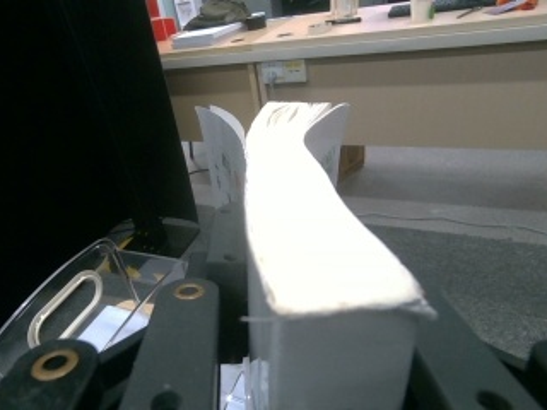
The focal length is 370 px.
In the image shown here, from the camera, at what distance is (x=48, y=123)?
3.837ft

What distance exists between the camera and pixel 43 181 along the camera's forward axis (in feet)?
3.904

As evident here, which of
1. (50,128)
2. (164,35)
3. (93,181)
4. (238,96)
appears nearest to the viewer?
(50,128)

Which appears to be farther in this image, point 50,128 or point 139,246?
point 139,246

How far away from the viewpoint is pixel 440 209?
1.634 m

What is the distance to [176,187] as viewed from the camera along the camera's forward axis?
4.615 ft

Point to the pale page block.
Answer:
(308,248)

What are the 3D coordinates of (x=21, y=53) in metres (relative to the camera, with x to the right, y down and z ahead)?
(-0.759, -0.457, 1.054)

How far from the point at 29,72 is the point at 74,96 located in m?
0.167

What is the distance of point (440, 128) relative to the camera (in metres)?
1.353

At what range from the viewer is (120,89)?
118.5 cm

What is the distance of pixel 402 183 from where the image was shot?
1.832 meters

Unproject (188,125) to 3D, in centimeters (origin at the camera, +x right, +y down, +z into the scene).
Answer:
(-39.3, -36.8, 169.7)

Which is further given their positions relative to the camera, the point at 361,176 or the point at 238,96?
the point at 361,176

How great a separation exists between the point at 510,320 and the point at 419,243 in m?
0.398

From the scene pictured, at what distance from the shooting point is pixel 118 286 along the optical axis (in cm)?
35.3

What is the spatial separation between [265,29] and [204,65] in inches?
12.89

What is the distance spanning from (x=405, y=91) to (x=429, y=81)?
78 mm
